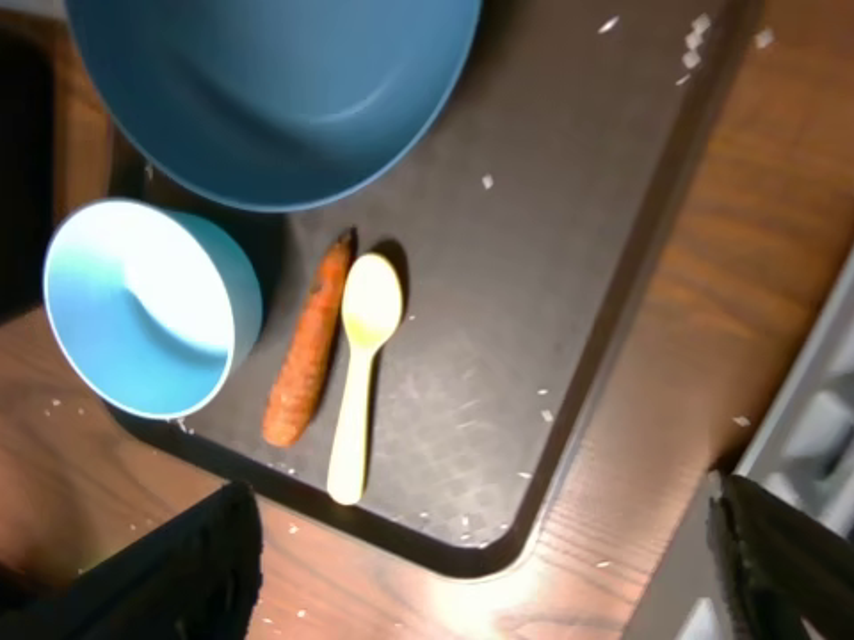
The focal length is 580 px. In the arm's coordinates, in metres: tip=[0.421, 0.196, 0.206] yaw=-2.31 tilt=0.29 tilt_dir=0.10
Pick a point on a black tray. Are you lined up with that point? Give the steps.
Black tray: pixel (522, 255)
Where the gripper would land: (567, 291)
Gap right in the image ≈ -0.025 m
Gap up in the image ≈ 0.018 m
Image right, in the arm's axes = (cos(yaw), sin(yaw)) = (cos(-2.31), sin(-2.31)) = (-0.674, -0.739)
Image up, in the arm's axes = (-sin(yaw), cos(yaw)) = (0.739, -0.674)
Move = gap right · image right + gap up · image up = -0.025 · (-0.674, -0.739) + 0.018 · (0.739, -0.674) = (0.030, 0.006) m
New position = tip + move = (0.421, 0.196) + (0.030, 0.006) = (0.451, 0.202) m
Distance to move = √(0.030² + 0.006²) = 0.031 m
Lined up (within 0.02 m)? 0.031 ≥ 0.02, so no
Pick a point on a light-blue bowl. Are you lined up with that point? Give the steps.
Light-blue bowl: pixel (153, 301)
Where the gripper would land: (567, 291)
Gap right in the image ≈ -0.255 m
Gap up in the image ≈ -0.019 m
Image right, in the arm's axes = (cos(yaw), sin(yaw)) = (cos(-2.31), sin(-2.31)) = (-0.674, -0.739)
Image up, in the arm's axes = (-sin(yaw), cos(yaw)) = (0.739, -0.674)
Move = gap right · image right + gap up · image up = -0.255 · (-0.674, -0.739) + (-0.019) · (0.739, -0.674) = (0.158, 0.201) m
New position = tip + move = (0.421, 0.196) + (0.158, 0.201) = (0.579, 0.397) m
Distance to move = √(0.158² + 0.201²) = 0.256 m
Lined up (within 0.02 m)? 0.256 ≥ 0.02, so no
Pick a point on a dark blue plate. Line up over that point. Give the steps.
Dark blue plate: pixel (273, 96)
Where the gripper would land: (567, 291)
Gap right in the image ≈ -0.158 m
Gap up in the image ≈ 0.098 m
Image right, in the arm's axes = (cos(yaw), sin(yaw)) = (cos(-2.31), sin(-2.31)) = (-0.674, -0.739)
Image up, in the arm's axes = (-sin(yaw), cos(yaw)) = (0.739, -0.674)
Move = gap right · image right + gap up · image up = -0.158 · (-0.674, -0.739) + 0.098 · (0.739, -0.674) = (0.179, 0.051) m
New position = tip + move = (0.421, 0.196) + (0.179, 0.051) = (0.600, 0.247) m
Distance to move = √(0.179² + 0.051²) = 0.186 m
Already lined up (within 0.02 m)? 0.186 ≥ 0.02, so no
